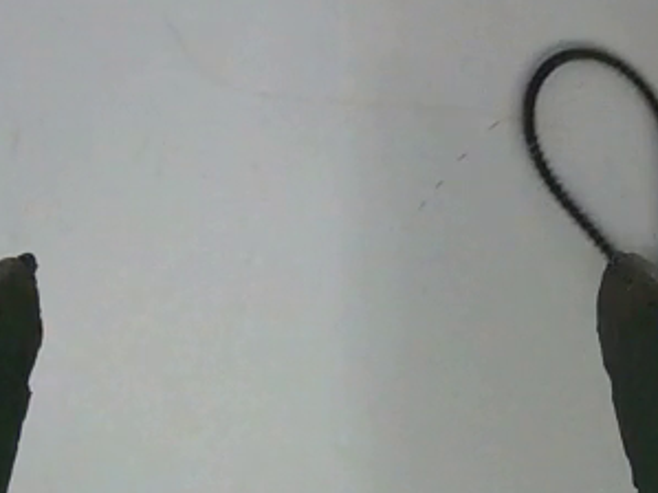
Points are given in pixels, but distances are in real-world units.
how far the spot at pixel (x=315, y=139) from the spot at pixel (x=366, y=346)
Round it.
Measured point to point, the spot at pixel (x=315, y=139) and the spot at pixel (x=366, y=346) are 0.08 m apart.
how far the spot at pixel (x=214, y=322) from the spot at pixel (x=36, y=309)
Round it.
Measured point to point, the spot at pixel (x=214, y=322) and the spot at pixel (x=36, y=309) are 0.20 m apart.
how far the spot at pixel (x=546, y=441) from the spot at pixel (x=62, y=157)
Round it.
Measured point to point, the spot at pixel (x=546, y=441) and the spot at pixel (x=62, y=157) are 0.21 m apart.
What depth does the camera see the spot at pixel (x=62, y=157) at? Round it.
Looking through the camera, the spot at pixel (x=62, y=157) is about 0.36 m away.
What depth would a depth sensor at the camera report for the spot at pixel (x=36, y=309)? Round it.
The estimated depth of the spot at pixel (x=36, y=309) from the camera is 0.15 m.
what depth is the spot at pixel (x=571, y=73) at
Round it.
In this image, the depth of the spot at pixel (x=571, y=73) is roughly 0.38 m.
